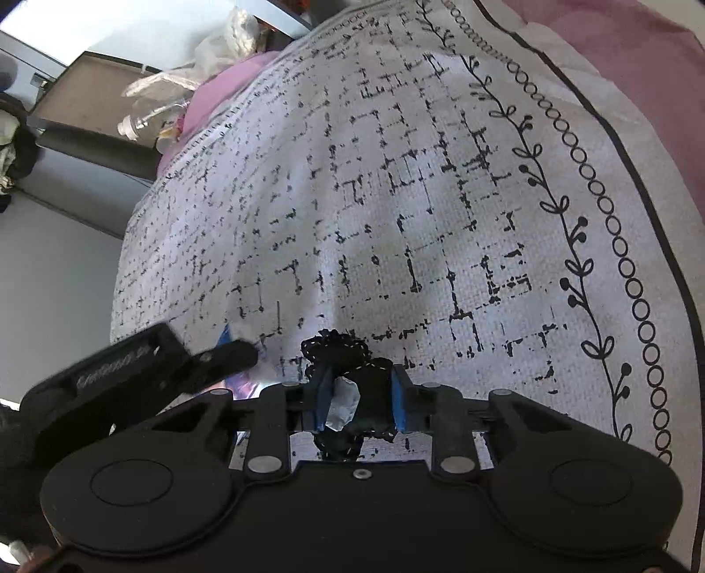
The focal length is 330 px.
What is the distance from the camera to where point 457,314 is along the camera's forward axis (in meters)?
0.163

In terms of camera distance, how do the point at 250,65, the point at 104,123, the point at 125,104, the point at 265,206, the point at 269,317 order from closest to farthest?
the point at 269,317 < the point at 265,206 < the point at 250,65 < the point at 104,123 < the point at 125,104

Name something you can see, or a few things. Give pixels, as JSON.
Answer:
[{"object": "blue pack", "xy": [226, 337]}]

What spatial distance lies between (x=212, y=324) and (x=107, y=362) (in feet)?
0.584

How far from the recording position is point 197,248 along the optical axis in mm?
345

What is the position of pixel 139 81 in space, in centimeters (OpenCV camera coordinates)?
(-48.5, -45.5, 48.2)

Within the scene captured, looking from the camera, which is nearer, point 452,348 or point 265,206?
point 452,348

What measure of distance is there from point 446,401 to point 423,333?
84 mm

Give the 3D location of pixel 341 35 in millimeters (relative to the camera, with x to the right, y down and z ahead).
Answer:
(-24, -298, 300)

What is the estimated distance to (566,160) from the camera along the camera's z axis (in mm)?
147

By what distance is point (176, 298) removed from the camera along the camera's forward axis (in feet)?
1.146

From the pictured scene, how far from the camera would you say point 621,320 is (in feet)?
0.388

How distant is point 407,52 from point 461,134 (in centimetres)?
12.8

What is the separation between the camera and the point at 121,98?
60.9 centimetres

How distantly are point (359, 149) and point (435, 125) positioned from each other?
5.9 cm

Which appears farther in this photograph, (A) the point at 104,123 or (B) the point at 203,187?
(A) the point at 104,123

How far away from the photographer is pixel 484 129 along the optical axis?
17.9 centimetres

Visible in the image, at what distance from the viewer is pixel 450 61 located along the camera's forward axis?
0.698ft
